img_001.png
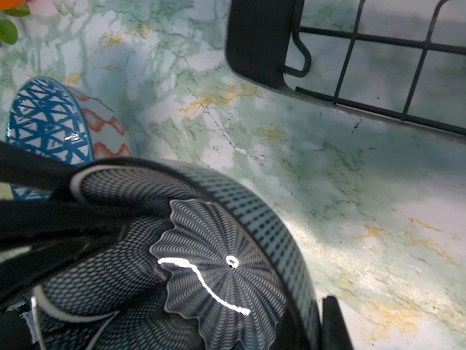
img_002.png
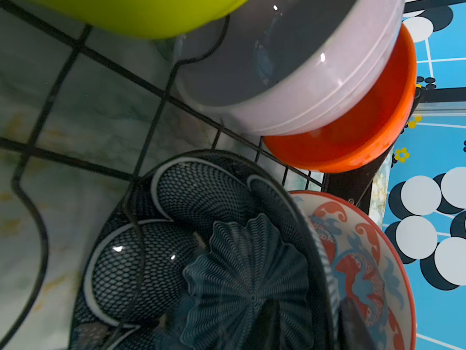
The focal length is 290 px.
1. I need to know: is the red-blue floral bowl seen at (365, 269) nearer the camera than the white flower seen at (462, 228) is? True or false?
True
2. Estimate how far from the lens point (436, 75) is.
The depth is 45.5 centimetres.
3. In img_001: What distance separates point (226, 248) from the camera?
Roughly 13.7 centimetres from the viewpoint.
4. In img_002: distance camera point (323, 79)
Close to 9.6 centimetres.
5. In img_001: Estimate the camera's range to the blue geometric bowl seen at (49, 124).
Estimated at 28.9 centimetres.
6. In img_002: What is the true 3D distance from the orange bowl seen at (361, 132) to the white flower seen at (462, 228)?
Somewhere around 46.2 centimetres.
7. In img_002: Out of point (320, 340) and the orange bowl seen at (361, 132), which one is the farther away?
The more distant is the orange bowl seen at (361, 132).
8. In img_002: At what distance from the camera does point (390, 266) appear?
14.5 centimetres from the camera.
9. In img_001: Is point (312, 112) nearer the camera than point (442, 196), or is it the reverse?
The closer one is point (442, 196).
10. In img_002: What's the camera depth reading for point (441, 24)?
Looks like 36.0 centimetres.
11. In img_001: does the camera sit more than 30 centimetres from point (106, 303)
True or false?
False
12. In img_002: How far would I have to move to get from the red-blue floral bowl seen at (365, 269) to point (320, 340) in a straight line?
Just about 9.9 centimetres.
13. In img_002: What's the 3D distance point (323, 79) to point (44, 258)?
About 13.4 centimetres.
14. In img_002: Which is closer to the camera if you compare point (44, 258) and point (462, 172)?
Point (44, 258).
